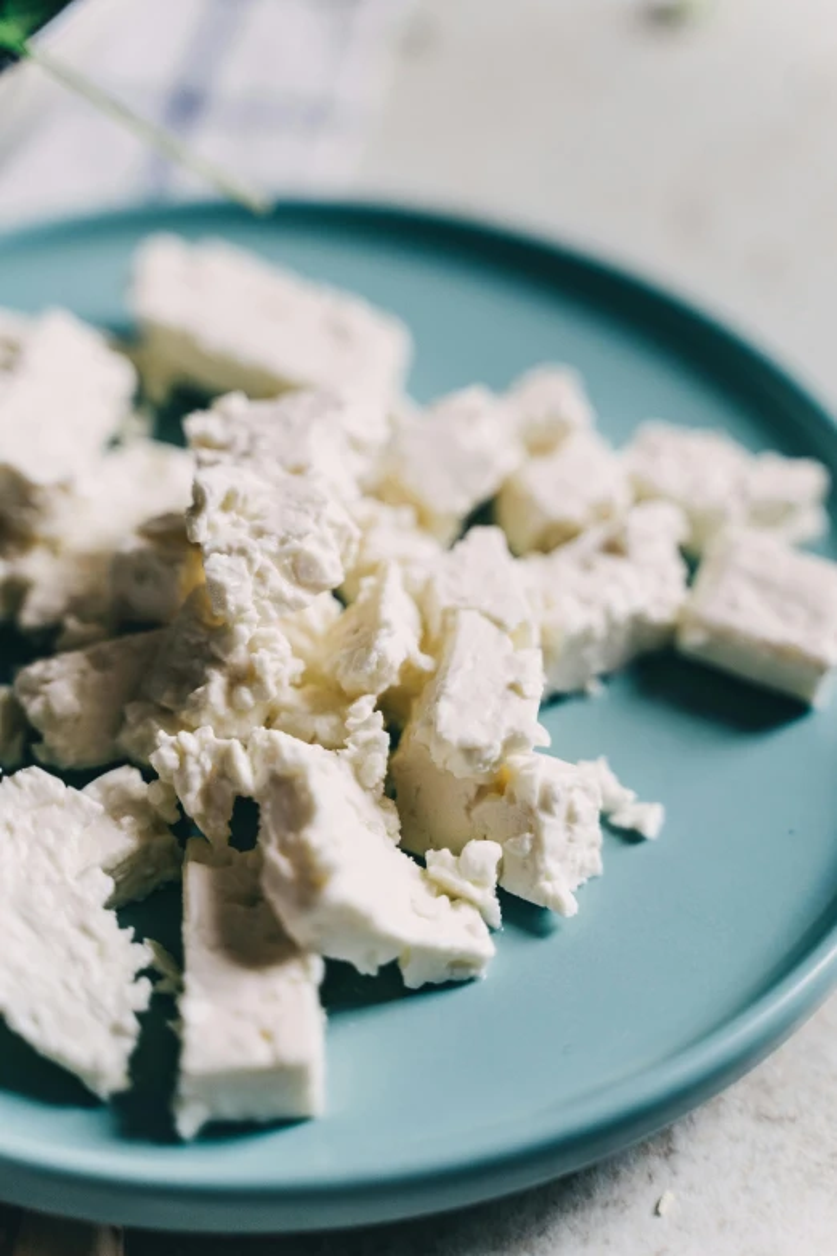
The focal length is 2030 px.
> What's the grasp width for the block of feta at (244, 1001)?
Approx. 20 mm
